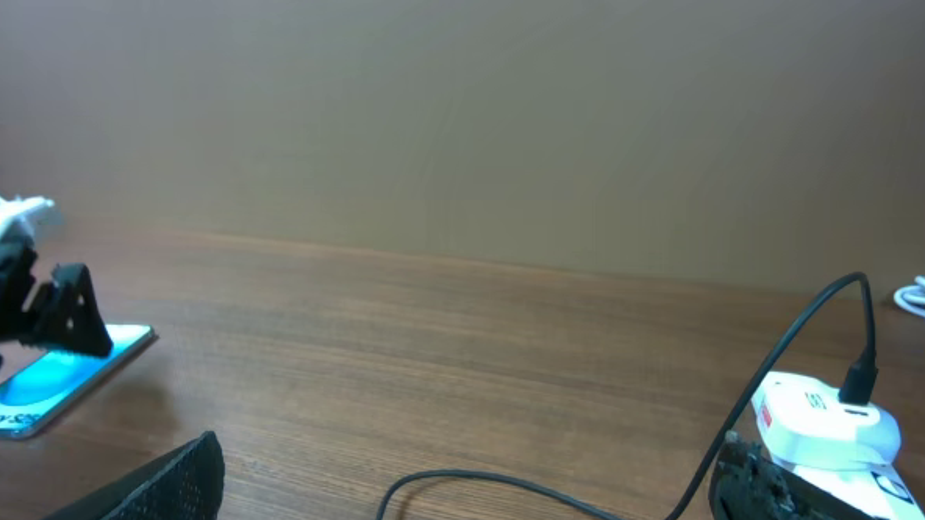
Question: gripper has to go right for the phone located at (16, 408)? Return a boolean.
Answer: False

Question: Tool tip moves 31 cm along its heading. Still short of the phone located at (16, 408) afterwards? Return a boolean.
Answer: False

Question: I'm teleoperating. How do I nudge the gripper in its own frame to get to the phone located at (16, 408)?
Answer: 33.9 cm left, 17.2 cm down and 22.7 cm forward

